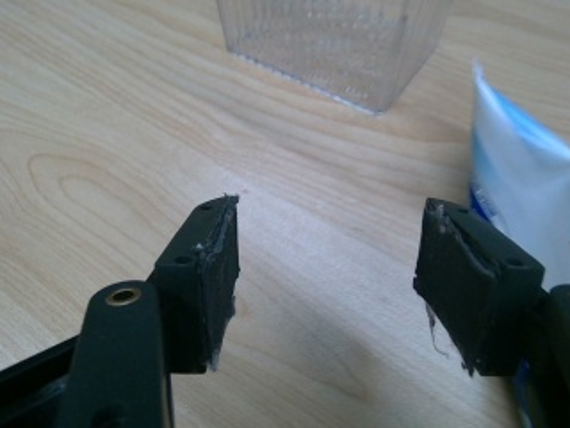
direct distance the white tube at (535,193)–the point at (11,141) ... 22 cm
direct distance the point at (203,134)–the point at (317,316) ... 10 cm
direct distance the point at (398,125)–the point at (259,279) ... 10 cm
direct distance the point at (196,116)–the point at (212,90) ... 2 cm
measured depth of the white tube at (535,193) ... 12 cm
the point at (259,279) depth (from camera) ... 14 cm
